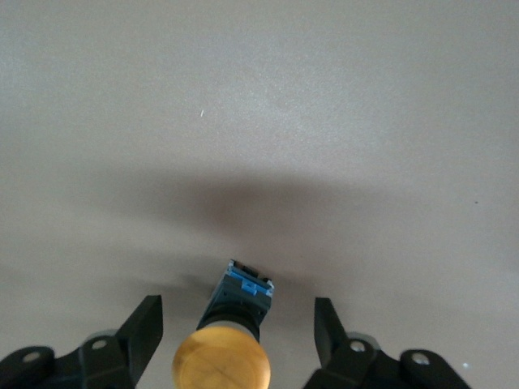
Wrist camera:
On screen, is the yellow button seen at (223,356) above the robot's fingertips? No.
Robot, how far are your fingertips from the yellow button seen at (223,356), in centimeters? Approximately 5 centimetres.
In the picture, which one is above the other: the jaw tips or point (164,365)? The jaw tips.
